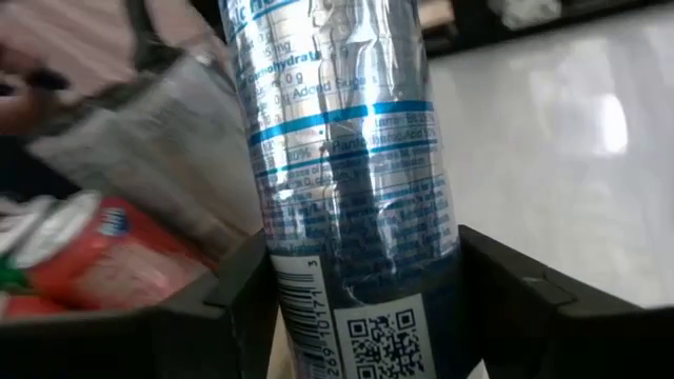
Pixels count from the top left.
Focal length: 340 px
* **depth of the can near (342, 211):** 7 centimetres
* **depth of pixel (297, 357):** 9 centimetres
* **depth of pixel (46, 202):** 24 centimetres
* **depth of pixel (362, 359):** 8 centimetres
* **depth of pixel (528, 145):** 30 centimetres
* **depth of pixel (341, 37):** 7 centimetres
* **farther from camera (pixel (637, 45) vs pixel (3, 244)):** pixel (637, 45)
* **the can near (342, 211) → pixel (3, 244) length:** 26 centimetres
